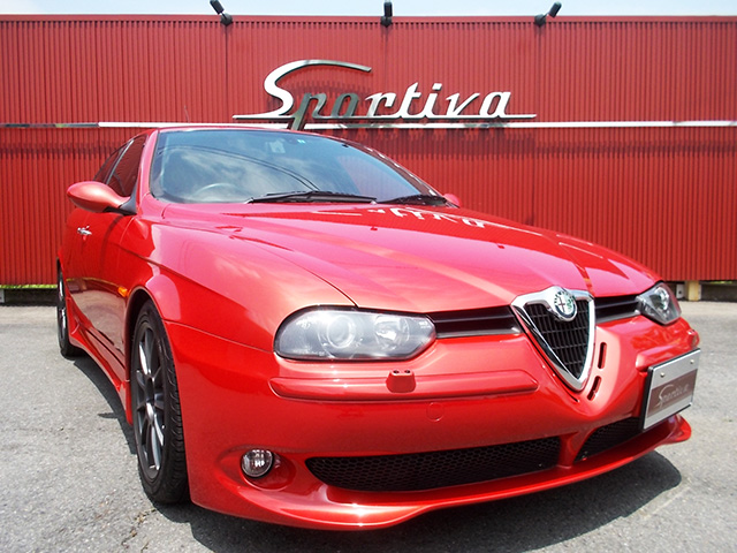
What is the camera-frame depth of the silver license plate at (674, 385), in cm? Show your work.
Edge pixels: (699, 349), (643, 429)
True size across the line of sight: about 27.2 cm
Apparent size = sqrt((699 - 643)^2 + (429 - 349)^2) = 98 px
Focal length: about 620 px
Depth = focal length * true size / apparent size = 620 * 27.2 / 98 = 172.1 cm
